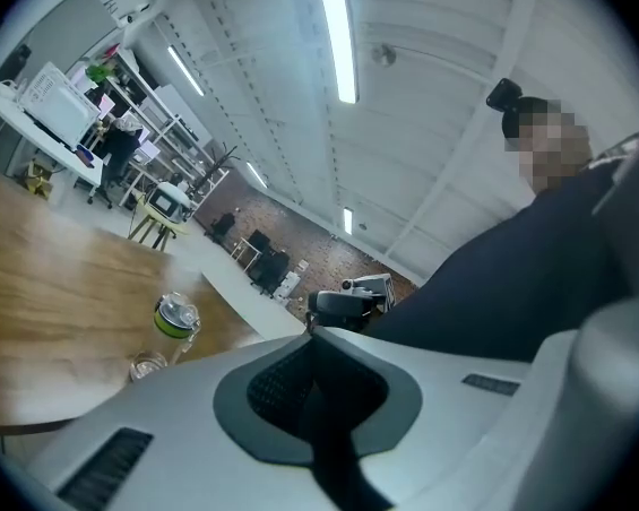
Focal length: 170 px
Answer this for the image: pixel (234, 104) closer to the camera than pixel (371, 122)?
no

Out of pixel (353, 190) and pixel (298, 131), which one is the farther away? Tell me briefly.
The more distant is pixel (353, 190).

Which lies at the greater depth: pixel (247, 115) or pixel (391, 169)? Tell me briefly.
That would be pixel (247, 115).

Along the viewing direction, how far away is pixel (259, 267) in feet? Tell me briefly.
About 15.5 feet from the camera.

Pixel (371, 122) from pixel (247, 115), distance in feet? Tell me briefly.
Around 9.1 feet.

For the log: distance between pixel (259, 267) and pixel (234, 104) in feet? Tell me briefly.
Around 13.5 feet.

